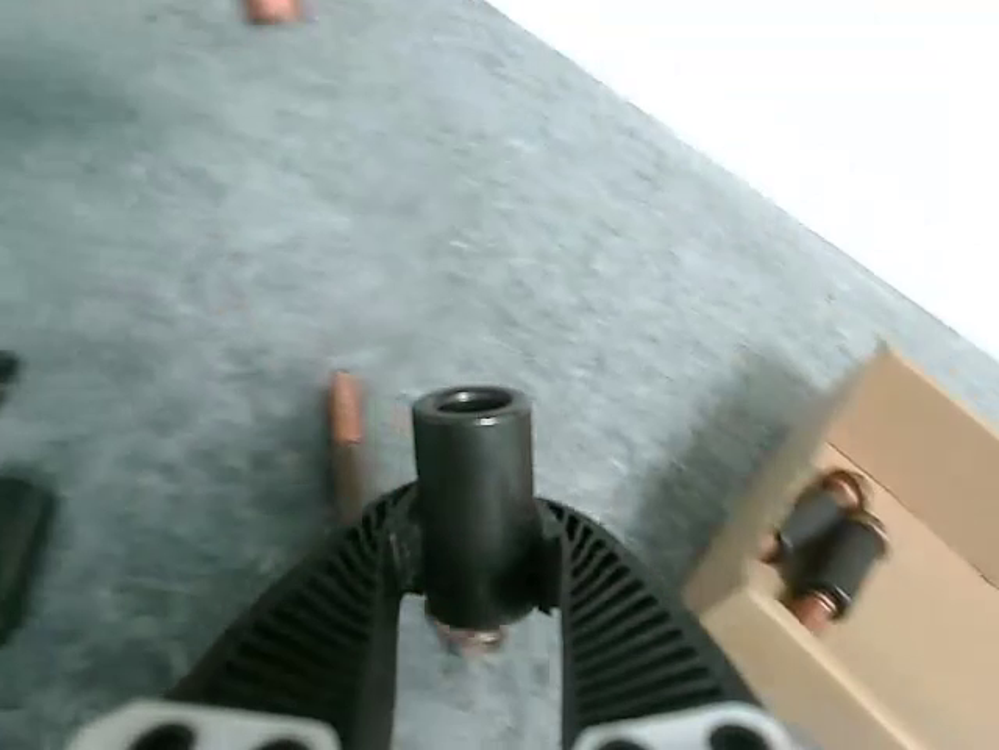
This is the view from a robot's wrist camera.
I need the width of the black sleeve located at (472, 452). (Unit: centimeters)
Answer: 2.0 cm.
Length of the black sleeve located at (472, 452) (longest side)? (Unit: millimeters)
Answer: 41 mm.
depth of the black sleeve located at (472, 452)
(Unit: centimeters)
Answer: 11.0 cm.
